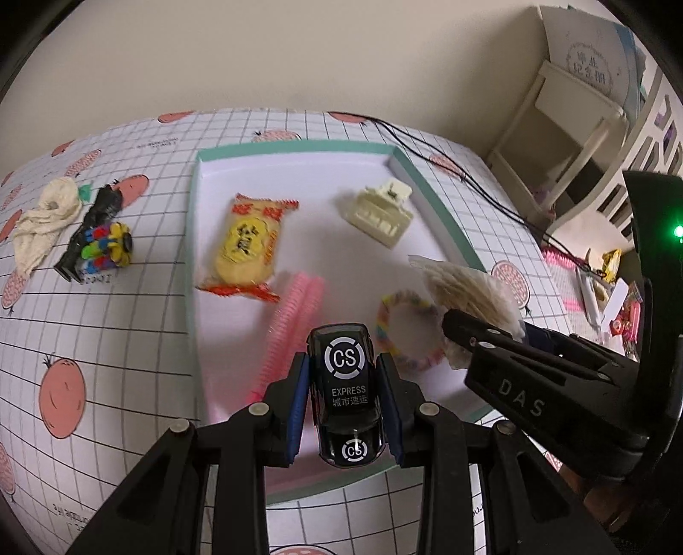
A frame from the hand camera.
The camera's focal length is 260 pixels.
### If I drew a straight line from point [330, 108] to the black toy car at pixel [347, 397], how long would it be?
45.2 centimeters

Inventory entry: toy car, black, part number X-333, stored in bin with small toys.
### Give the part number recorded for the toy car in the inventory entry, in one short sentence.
The part number is X-333.

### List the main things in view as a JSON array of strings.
["black toy car", "green-rimmed tray", "wrapped snack", "pink tubes", "multicoloured ring", "pale plastic clip-like object", "clear bag with beige contents", "black cables", "white cloth bundle", "patterned tablecloth", "black robot grippers"]

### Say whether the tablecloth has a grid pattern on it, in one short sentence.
Yes, the tablecloth has a grid pattern.

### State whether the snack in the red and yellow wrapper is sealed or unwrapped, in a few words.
Sealed in its wrapper

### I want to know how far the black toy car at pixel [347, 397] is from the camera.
10.1 centimeters

